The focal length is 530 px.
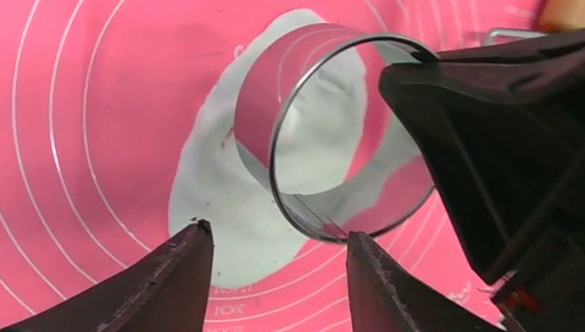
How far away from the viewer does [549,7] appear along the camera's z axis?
284 mm

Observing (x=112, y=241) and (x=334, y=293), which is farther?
(x=334, y=293)

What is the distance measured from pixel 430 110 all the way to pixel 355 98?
8.8cm

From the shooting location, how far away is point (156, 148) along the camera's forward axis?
0.213m

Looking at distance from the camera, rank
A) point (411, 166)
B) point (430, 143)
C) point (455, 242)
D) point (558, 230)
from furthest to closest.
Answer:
point (455, 242) > point (411, 166) > point (430, 143) > point (558, 230)

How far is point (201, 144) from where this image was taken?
0.220 metres

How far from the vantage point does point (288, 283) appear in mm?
260

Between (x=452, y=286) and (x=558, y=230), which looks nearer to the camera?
(x=558, y=230)

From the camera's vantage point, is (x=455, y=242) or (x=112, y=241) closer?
(x=112, y=241)

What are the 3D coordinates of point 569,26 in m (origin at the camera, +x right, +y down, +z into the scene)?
(0.146, -0.073, 0.276)

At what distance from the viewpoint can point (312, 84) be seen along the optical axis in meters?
0.234

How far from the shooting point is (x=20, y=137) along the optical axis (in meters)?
0.189

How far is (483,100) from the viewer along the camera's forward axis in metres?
0.130

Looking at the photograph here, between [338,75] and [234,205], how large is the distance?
0.246 ft

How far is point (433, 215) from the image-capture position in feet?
0.970

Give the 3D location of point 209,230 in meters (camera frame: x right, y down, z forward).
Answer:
(-0.023, 0.017, 0.143)

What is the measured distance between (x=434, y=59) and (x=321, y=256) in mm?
126

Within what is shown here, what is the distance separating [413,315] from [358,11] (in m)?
0.184

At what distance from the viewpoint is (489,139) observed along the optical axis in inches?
5.65

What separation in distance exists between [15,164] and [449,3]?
209 mm

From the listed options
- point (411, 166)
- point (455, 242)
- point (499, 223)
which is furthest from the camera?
point (455, 242)

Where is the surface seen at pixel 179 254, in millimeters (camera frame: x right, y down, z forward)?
(-25, 19, 115)

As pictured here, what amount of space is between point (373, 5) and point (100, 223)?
0.502ft
